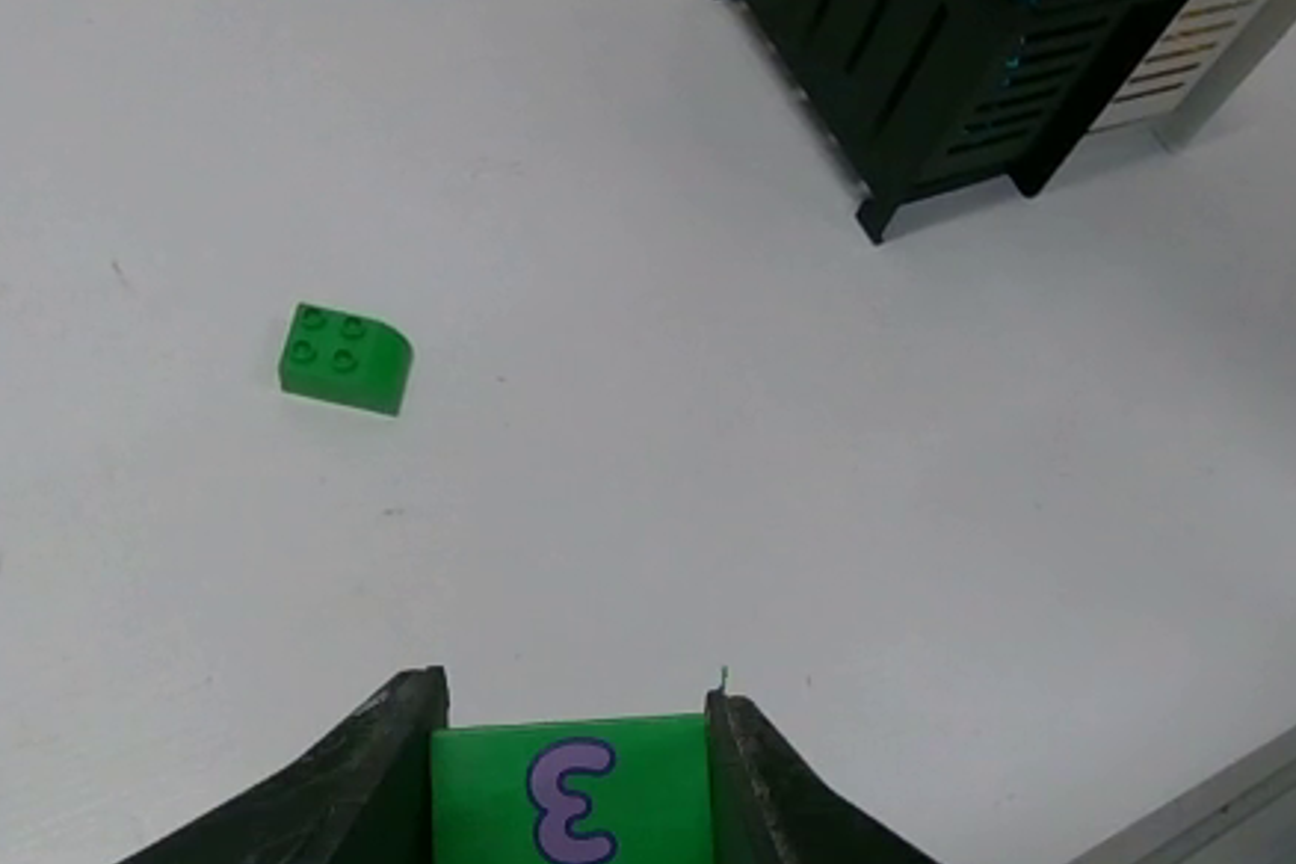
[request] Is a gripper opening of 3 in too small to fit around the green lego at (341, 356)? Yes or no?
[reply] No.
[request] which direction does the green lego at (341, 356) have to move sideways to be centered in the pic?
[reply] Right.
